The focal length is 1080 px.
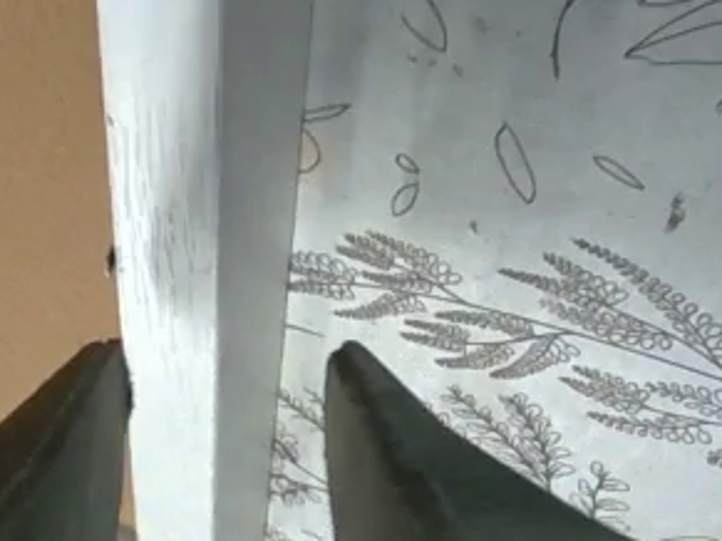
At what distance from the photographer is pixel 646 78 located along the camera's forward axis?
0.135m

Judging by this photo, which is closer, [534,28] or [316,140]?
[534,28]

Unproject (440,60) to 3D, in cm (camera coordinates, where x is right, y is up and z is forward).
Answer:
(1.0, 2.8, 14.5)

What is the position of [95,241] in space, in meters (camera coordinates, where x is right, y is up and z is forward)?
(-0.050, 0.005, 0.196)

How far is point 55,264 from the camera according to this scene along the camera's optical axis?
207mm

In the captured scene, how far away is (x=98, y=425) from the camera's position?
4.73 inches

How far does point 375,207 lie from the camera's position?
16.7cm

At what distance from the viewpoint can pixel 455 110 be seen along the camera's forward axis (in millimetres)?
149

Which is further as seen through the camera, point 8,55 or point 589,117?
point 8,55

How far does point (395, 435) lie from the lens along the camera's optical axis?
105 mm

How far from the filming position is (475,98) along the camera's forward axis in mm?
147

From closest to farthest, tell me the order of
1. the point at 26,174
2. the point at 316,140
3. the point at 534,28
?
1. the point at 534,28
2. the point at 316,140
3. the point at 26,174

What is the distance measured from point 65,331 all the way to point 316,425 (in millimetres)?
56

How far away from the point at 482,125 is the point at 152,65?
4.7cm

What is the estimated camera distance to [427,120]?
5.97 inches

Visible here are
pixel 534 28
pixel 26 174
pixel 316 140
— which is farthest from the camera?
pixel 26 174

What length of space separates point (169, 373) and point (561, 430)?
2.57 inches

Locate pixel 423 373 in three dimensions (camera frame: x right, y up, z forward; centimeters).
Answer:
(1.0, -1.8, 18.8)

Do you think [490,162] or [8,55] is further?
[8,55]

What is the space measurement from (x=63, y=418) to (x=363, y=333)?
86mm

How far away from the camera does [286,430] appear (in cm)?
21.7

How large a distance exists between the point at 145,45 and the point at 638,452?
104 millimetres
